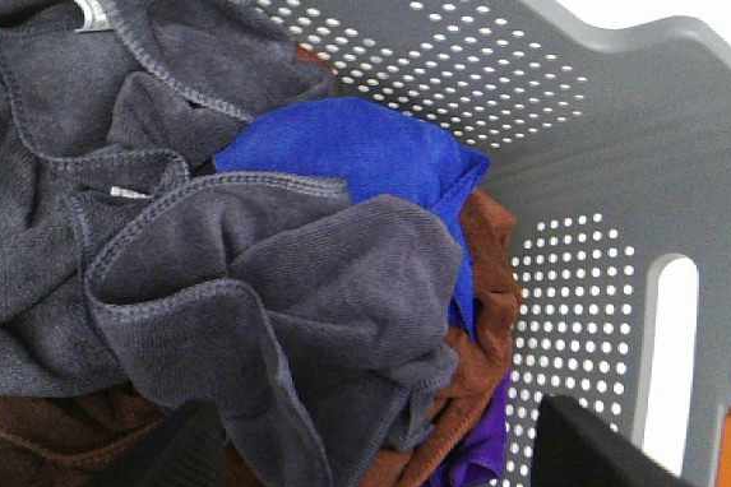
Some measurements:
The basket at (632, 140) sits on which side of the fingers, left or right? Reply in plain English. Relative to my fingers, the basket is on my right.
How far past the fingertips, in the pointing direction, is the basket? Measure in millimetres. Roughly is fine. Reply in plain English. The forward offset of the basket from the gripper's fingertips along the tool axis is 224 millimetres.
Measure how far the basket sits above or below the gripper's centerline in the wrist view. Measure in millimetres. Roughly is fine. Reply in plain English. In the wrist view, the vertical jog that puts the tool tip in line with the basket is 23 millimetres up.
